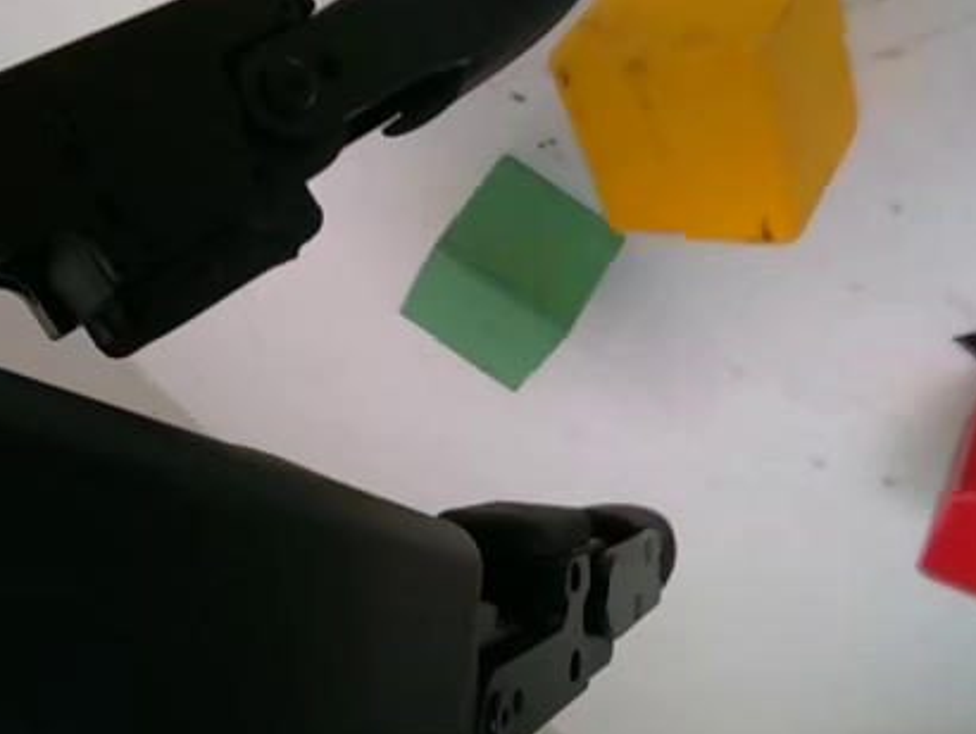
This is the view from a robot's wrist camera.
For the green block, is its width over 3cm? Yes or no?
Yes
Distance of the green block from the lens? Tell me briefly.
28.9cm from the camera.
